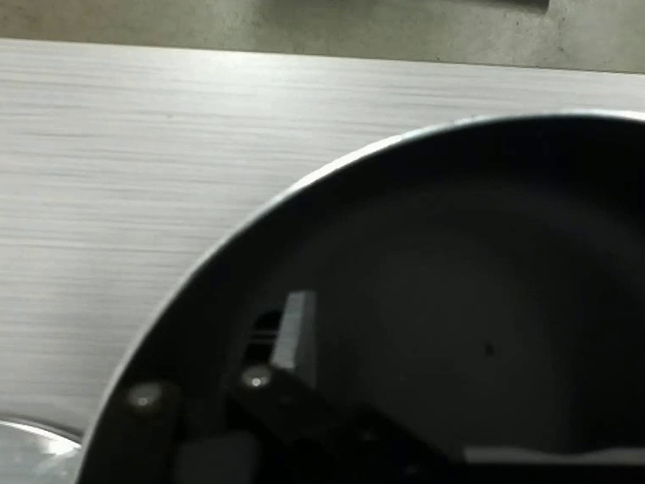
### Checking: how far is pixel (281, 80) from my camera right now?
10.0 in

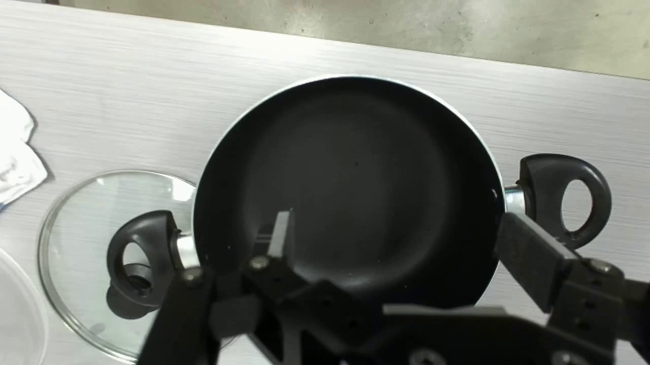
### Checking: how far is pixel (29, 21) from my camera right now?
14.1 in

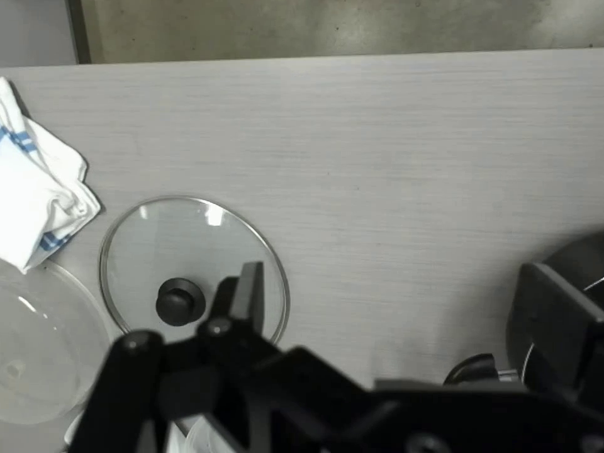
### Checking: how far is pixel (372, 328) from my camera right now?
21.9 in

